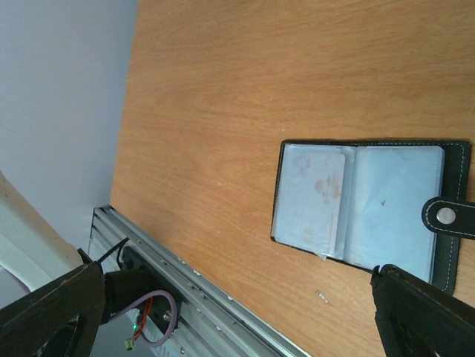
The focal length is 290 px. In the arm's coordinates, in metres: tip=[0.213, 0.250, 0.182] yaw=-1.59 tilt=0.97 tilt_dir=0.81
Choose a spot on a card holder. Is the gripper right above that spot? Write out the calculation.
Card holder: at (376, 233)
Going straight down, the gripper lands at: (406, 246)
Offset right in the picture: about -0.020 m
Offset up in the picture: about 0.009 m
Picture right, in the arm's axes = (cos(yaw), sin(yaw)) = (cos(-1.59), sin(-1.59)) = (-0.019, -1.000)
Picture up, in the arm's axes = (-sin(yaw), cos(yaw)) = (1.000, -0.019)
Move = offset right * picture right + offset up * picture up = -0.020 * (-0.019, -1.000) + 0.009 * (1.000, -0.019) = (0.009, 0.020) m
New position = tip + move = (0.213, 0.250) + (0.009, 0.020) = (0.222, 0.270) m
Length of the move = sqrt(0.009^2 + 0.020^2) = 0.022 m
Lined up (within 0.02 m)? 0.022 >= 0.02, so no
